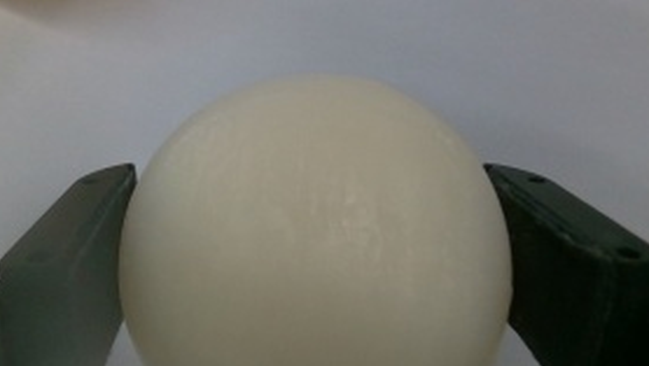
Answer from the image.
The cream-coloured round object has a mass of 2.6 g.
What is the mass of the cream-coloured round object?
2.6 g
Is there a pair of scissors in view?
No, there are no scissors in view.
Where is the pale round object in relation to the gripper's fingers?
The pale round object is between the two gripper fingers.
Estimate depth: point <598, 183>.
163 mm.
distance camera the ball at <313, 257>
71 mm.
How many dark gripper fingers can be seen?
Two
